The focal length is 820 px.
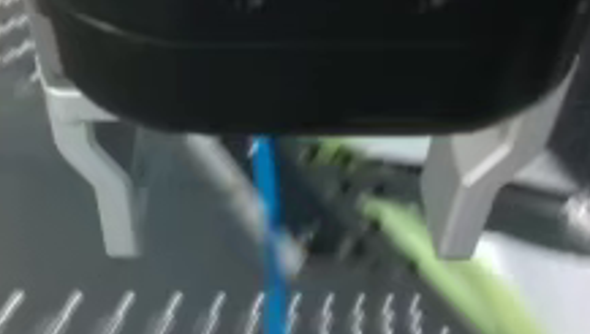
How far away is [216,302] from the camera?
292 mm

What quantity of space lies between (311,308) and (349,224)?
0.09 m

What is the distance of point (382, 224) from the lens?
0.43 m

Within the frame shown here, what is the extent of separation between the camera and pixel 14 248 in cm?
25.6

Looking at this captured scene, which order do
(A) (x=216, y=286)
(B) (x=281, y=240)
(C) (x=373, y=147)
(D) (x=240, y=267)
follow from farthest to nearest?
(C) (x=373, y=147), (B) (x=281, y=240), (D) (x=240, y=267), (A) (x=216, y=286)

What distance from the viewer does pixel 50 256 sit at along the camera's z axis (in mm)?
262

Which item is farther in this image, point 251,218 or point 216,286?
point 251,218

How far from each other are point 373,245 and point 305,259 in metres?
0.06

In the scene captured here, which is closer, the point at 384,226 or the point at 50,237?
the point at 50,237

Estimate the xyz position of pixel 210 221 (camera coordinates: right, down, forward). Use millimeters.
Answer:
(-35, 22, 338)

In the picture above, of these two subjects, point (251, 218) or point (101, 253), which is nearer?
point (101, 253)

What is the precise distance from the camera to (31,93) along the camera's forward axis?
0.34 metres

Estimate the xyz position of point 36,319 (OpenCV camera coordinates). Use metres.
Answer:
(-0.075, 0.044, 0.234)

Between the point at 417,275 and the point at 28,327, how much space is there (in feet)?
0.72

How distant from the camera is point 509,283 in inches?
18.00

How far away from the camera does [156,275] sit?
0.936 ft

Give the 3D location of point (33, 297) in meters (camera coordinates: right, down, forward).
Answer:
(-0.078, 0.039, 0.242)

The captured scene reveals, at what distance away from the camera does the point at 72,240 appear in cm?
27.6

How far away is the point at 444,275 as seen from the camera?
1.379 feet

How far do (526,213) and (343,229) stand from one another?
0.946ft

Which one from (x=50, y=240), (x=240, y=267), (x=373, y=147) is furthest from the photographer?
(x=373, y=147)

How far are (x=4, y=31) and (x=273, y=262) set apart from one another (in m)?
0.17

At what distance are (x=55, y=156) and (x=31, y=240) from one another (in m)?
0.06
